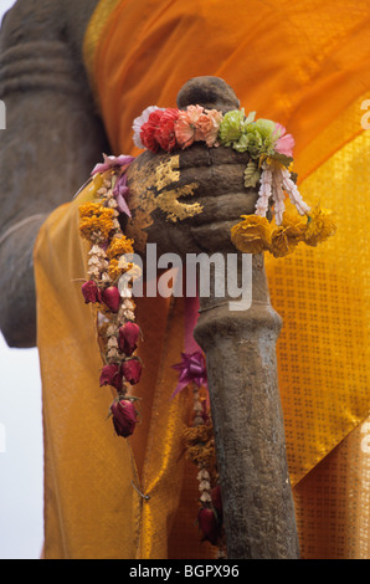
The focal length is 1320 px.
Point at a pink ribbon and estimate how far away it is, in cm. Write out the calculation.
Pixel: (191, 352)
Edge pixels: (185, 387), (191, 298)
Apparent size = √((191 − 185)² + (387 − 298)²) = 89 px
True size ≈ 12.9 cm
Depth = focal length × true size ÷ apparent size = 1320 × 12.9 ÷ 89 = 191.3 cm
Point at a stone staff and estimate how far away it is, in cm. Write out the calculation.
Pixel: (227, 331)
Edge pixels: (183, 88), (272, 554)
Apparent size = √((272 − 183)² + (554 − 88)²) = 474 px
True size ≈ 58.2 cm
Depth = focal length × true size ÷ apparent size = 1320 × 58.2 ÷ 474 = 162.1 cm
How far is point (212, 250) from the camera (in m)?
1.67
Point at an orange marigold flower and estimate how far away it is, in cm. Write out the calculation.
Pixel: (287, 235)
Edge pixels: (275, 256), (299, 215)
Apparent size = √((299 − 275)² + (256 − 215)²) = 48 px
True size ≈ 6.0 cm
Depth = focal length × true size ÷ apparent size = 1320 × 6.0 ÷ 48 = 165.0 cm
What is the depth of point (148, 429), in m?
1.92
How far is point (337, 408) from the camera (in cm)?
185.1
